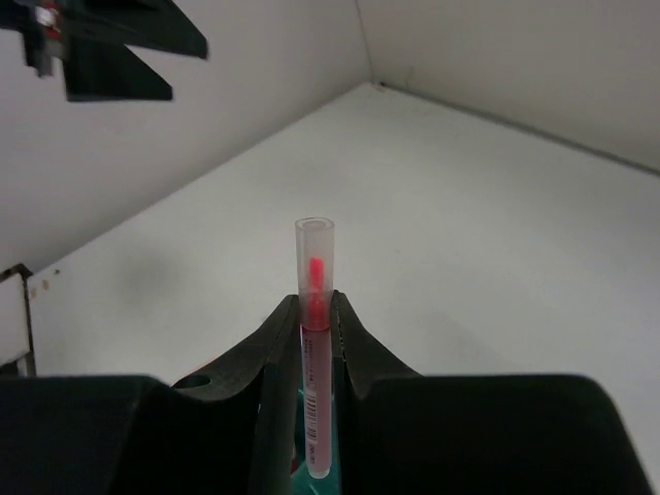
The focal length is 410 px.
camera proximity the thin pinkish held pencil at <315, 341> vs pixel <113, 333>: The thin pinkish held pencil at <315, 341>
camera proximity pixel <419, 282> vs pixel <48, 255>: Pixel <419, 282>
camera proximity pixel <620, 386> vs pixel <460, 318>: Pixel <620, 386>
